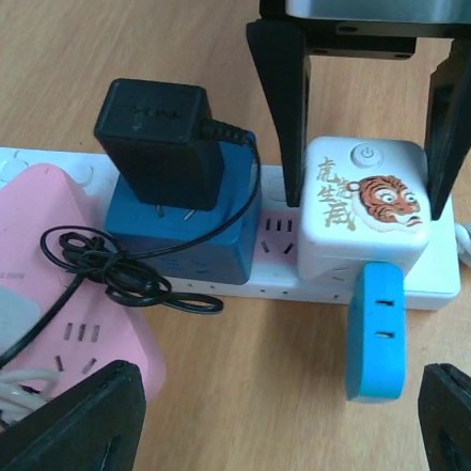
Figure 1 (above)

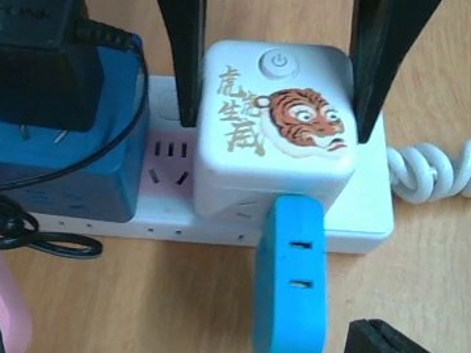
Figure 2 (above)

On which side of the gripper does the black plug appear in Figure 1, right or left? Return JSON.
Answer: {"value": "left"}
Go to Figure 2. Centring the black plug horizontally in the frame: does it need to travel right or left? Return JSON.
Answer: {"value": "right"}
